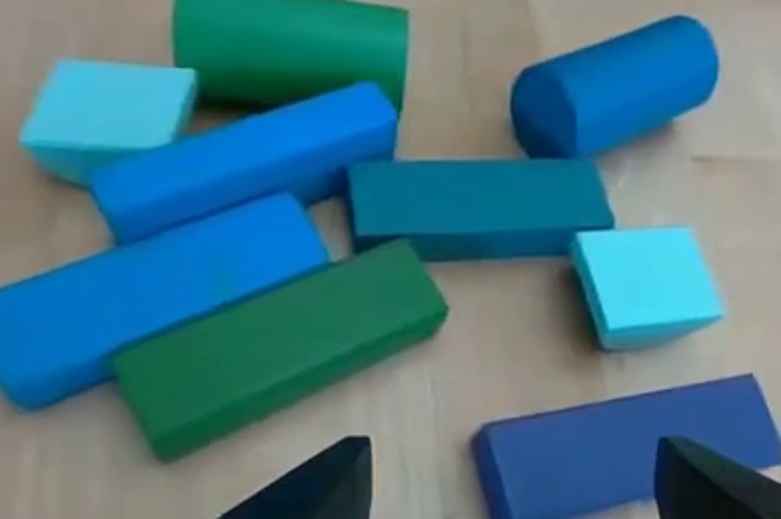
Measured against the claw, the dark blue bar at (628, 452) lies right.
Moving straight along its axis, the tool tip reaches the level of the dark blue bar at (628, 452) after 3.9 centimeters.
